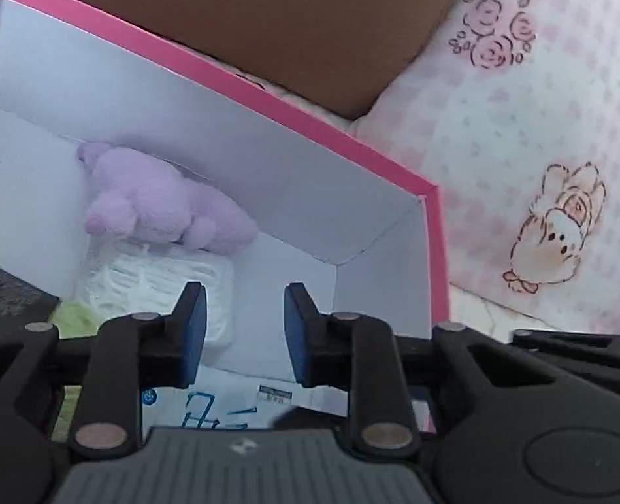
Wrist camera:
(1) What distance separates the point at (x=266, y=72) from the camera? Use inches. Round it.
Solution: The point at (x=266, y=72) sits about 16 in away.
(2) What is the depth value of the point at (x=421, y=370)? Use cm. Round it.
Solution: It's roughly 10 cm from the lens.
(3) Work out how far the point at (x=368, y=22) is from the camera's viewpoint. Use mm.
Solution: Close to 369 mm.
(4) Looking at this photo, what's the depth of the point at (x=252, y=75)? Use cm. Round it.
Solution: Approximately 41 cm.
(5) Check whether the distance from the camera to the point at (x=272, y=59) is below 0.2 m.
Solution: No.
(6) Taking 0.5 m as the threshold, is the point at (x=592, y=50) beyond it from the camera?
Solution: No.
